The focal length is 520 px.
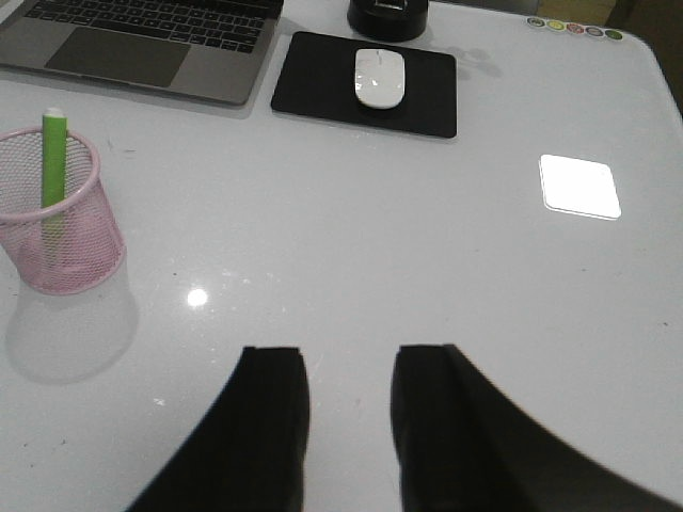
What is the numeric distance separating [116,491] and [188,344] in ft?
0.351

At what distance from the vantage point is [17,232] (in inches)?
13.85

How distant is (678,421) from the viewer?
1.317 feet

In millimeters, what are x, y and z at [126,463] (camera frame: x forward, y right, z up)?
(348, -139, -144)

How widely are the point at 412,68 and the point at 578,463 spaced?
0.633m

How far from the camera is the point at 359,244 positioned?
1.566 feet

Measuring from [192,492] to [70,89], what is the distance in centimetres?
59.8

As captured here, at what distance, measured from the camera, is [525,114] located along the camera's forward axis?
2.036 ft

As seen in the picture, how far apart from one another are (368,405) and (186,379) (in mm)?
135

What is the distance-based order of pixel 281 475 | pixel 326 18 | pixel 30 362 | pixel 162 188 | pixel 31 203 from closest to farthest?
1. pixel 281 475
2. pixel 30 362
3. pixel 31 203
4. pixel 162 188
5. pixel 326 18

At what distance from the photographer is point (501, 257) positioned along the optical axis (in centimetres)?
48.3

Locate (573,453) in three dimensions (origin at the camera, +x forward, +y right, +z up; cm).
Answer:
(7.6, 3.4, -3.0)

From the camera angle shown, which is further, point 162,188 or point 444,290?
point 162,188

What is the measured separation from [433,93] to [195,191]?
0.308 meters

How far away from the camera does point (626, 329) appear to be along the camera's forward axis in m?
0.449

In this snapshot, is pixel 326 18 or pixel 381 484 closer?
pixel 381 484

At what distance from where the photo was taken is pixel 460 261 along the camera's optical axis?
476 millimetres

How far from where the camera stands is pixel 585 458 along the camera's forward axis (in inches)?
2.92

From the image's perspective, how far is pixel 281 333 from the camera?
16.34 inches

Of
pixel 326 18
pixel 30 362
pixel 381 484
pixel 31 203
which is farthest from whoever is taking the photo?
pixel 326 18

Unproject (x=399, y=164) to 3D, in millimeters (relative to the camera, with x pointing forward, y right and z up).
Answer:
(547, 64, 82)

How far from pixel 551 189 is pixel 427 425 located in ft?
1.667

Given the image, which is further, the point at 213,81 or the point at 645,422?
the point at 213,81
